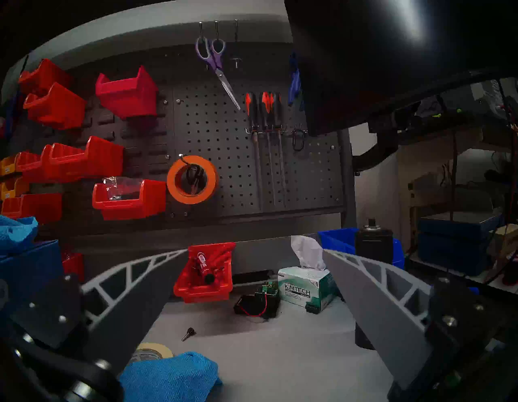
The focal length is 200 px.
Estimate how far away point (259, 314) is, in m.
0.408
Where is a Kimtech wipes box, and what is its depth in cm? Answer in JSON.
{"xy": [305, 289], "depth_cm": 43.7}
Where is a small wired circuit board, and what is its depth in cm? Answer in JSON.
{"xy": [267, 291], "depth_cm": 43.6}
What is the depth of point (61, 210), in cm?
46.5
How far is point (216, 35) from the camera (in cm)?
62.4
